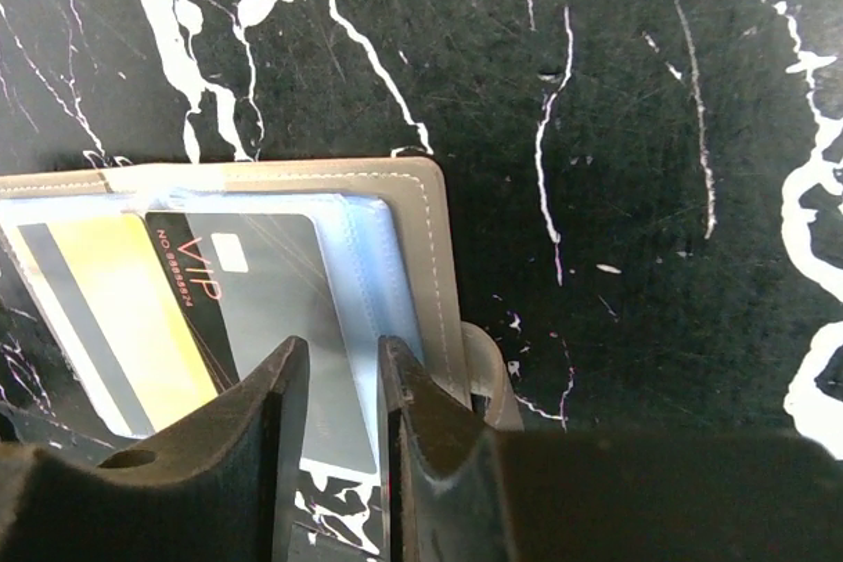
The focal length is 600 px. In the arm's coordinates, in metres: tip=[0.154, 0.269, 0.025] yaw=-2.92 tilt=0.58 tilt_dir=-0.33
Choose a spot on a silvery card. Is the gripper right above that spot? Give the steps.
Silvery card: at (274, 287)
Spot straight below the gripper: (352, 334)
Offset right in the picture ≈ -0.022 m
Offset up in the picture ≈ 0.009 m
Picture right, in the arm's axes = (cos(yaw), sin(yaw)) = (cos(-2.92), sin(-2.92)) = (-0.976, -0.220)
Picture up, in the arm's axes = (-sin(yaw), cos(yaw)) = (0.220, -0.976)
Move = offset right · picture right + offset up · picture up = -0.022 · (-0.976, -0.220) + 0.009 · (0.220, -0.976) = (0.023, -0.004) m
New position = tip + move = (0.154, 0.269) + (0.023, -0.004) = (0.177, 0.265) m
Length of the move = √(0.023² + (-0.004)²) = 0.023 m
Lined up (within 0.02 m)? 0.023 ≥ 0.02, so no
